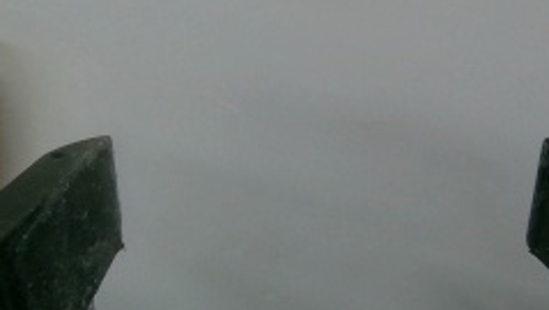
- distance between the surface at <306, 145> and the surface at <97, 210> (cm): 7
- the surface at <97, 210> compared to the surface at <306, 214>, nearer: surface at <97, 210>
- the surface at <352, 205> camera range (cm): 14
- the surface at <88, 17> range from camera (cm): 19
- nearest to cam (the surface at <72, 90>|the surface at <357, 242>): surface at <357, 242>
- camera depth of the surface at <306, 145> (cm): 15
